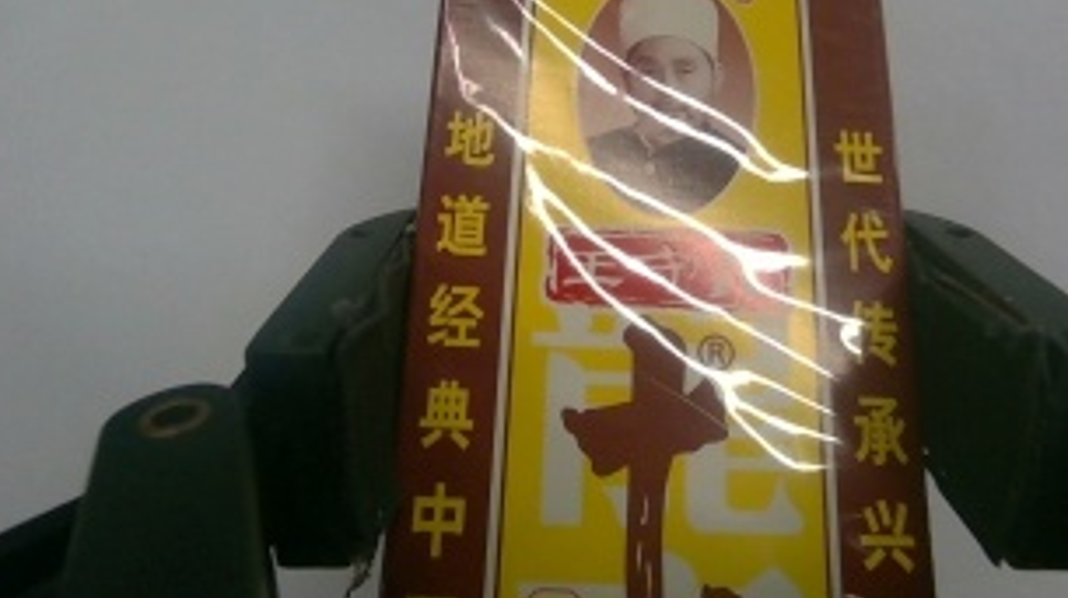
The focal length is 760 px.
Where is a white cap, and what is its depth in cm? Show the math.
Pixel: (670, 8)
Opposite edges: (621, 20), (716, 20)
Apparent size = 716 - 621 = 95 px
Actual size ≈ 1.2 cm
Depth = focal length × actual size / apparent size = 760 × 1.2 / 95 = 9.6 cm
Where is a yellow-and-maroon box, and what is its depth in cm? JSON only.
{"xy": [663, 484], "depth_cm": 7.8}
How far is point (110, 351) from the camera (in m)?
0.149
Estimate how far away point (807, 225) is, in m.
0.088
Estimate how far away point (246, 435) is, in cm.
6.1
